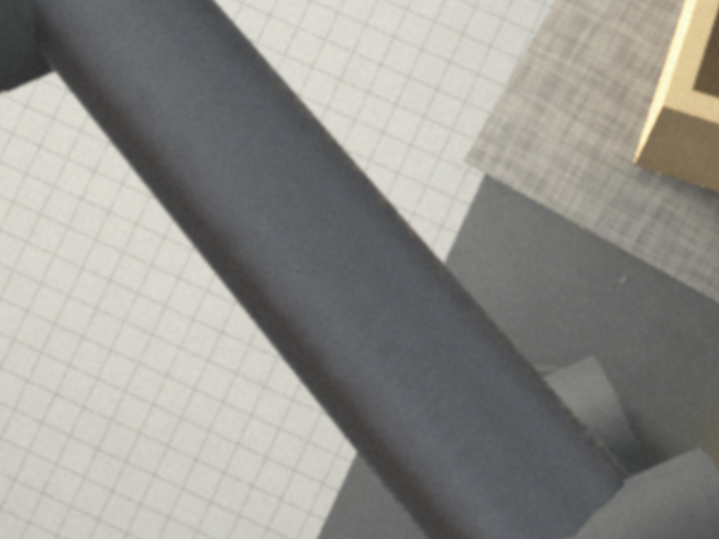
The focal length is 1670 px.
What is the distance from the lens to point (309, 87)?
2162 millimetres

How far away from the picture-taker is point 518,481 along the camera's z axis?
2.121 feet

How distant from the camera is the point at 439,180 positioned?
213.5cm

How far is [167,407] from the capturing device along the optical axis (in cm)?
213.8

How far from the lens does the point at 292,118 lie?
73.7 centimetres

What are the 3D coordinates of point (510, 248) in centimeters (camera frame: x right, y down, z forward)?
(10.8, -1.5, 118.8)

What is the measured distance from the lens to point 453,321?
683mm

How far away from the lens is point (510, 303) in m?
1.184

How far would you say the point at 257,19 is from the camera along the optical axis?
2.176m

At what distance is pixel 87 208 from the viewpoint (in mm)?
2172

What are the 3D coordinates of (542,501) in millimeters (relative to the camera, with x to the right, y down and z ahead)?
(70, 89, 642)

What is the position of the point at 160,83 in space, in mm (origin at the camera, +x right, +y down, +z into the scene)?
(-88, -82, 742)
